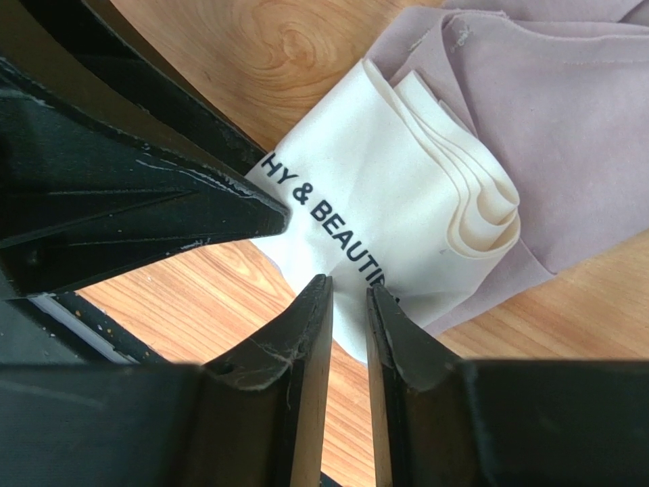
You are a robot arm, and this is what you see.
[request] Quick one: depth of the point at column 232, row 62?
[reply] 16.8 cm
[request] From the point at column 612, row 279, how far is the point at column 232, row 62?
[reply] 15.4 cm
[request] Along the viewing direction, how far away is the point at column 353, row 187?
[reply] 13.9 cm
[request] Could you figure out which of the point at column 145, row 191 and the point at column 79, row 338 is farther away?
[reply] The point at column 79, row 338
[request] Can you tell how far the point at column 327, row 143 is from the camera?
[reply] 13.6 cm
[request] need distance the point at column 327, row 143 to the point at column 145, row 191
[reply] 5.5 cm
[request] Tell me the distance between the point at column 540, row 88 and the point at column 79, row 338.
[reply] 27.5 cm
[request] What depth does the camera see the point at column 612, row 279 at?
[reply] 13.3 cm
